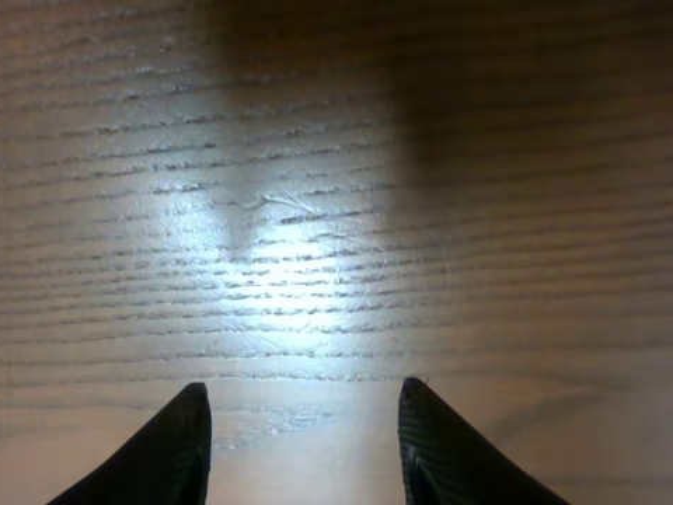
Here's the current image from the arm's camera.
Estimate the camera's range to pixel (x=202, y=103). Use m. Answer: 0.092 meters
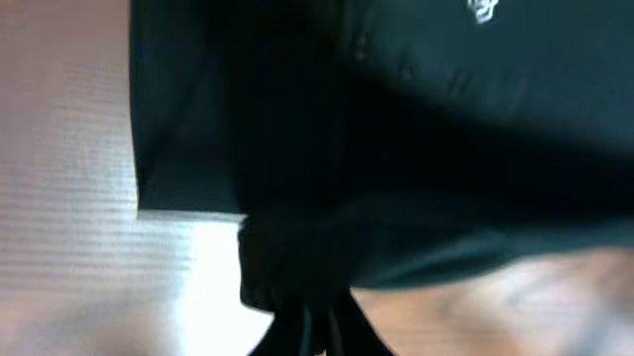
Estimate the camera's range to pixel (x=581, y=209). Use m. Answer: 0.300 meters
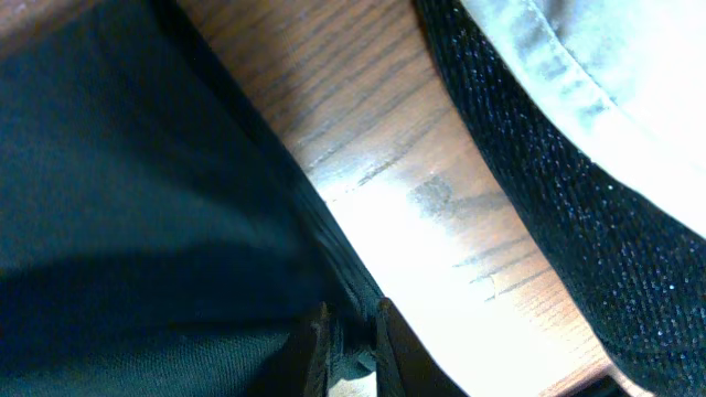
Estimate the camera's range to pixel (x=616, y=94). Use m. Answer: 0.094 meters
